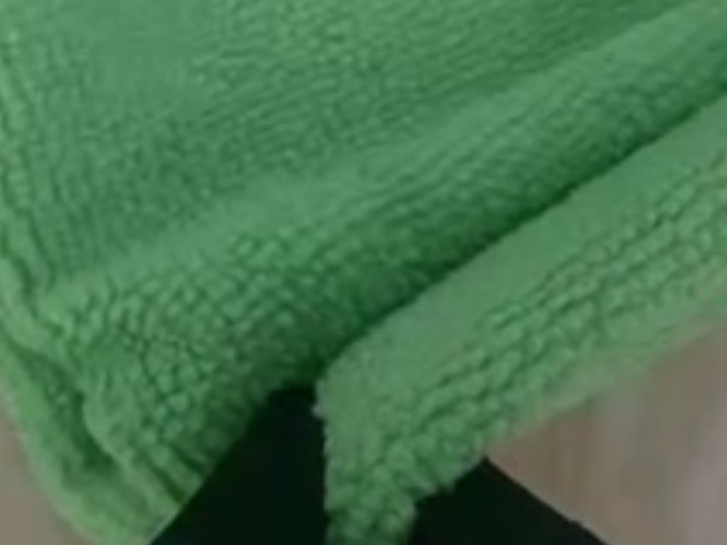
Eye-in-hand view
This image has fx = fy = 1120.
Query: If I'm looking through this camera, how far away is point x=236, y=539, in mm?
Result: 72
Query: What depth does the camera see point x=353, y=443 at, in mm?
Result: 93
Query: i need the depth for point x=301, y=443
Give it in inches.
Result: 3.6
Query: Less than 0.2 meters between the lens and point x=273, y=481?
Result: yes
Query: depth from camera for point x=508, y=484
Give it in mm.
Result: 85
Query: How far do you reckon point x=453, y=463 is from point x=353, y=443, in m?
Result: 0.010
